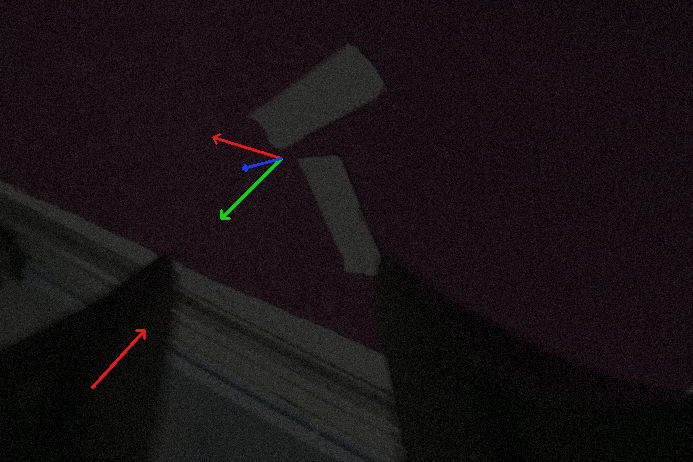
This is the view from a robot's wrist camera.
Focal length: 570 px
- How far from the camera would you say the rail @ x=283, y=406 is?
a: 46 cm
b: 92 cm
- a: 46 cm
